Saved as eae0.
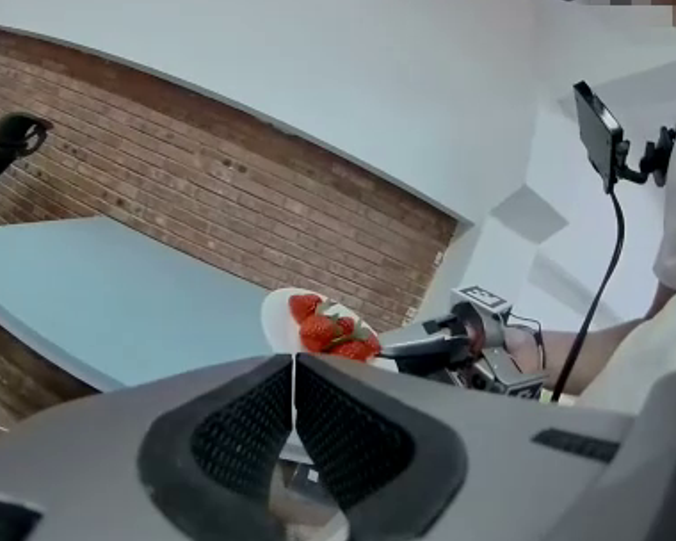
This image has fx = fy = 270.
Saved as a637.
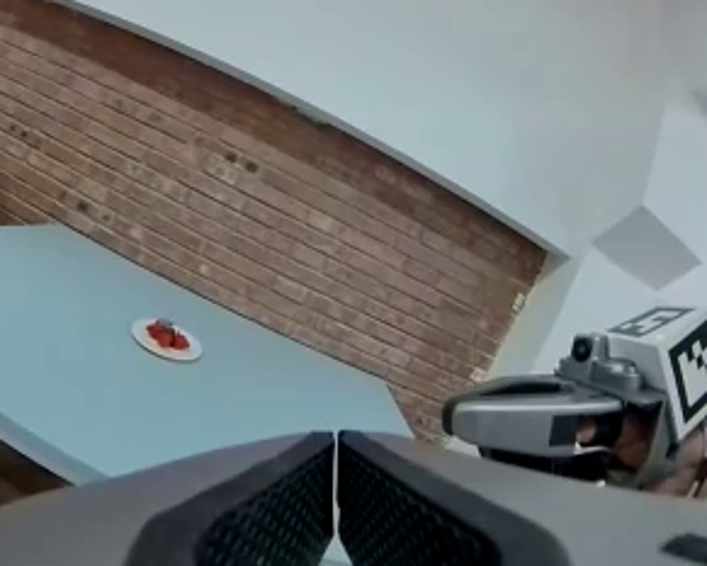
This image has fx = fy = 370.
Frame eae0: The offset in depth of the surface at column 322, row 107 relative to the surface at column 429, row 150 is -15 centimetres.
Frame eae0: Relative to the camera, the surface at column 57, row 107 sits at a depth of 70 centimetres.
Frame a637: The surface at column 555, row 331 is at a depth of 111 centimetres.
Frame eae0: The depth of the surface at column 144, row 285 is 64 centimetres.
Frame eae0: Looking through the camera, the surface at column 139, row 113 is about 84 centimetres away.
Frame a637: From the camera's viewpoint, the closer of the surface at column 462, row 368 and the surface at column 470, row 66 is the surface at column 470, row 66.
